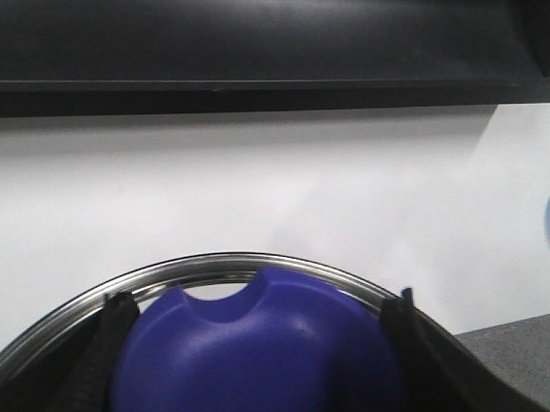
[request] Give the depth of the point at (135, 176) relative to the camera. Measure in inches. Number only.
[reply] 14.9
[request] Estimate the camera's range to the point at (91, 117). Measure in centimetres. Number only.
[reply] 35.1
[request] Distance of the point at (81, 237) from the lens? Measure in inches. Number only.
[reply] 15.0
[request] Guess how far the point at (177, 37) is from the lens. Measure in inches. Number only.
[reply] 12.1
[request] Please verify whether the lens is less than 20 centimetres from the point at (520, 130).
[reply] no
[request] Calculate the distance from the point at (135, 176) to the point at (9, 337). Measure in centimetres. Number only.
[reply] 16.9
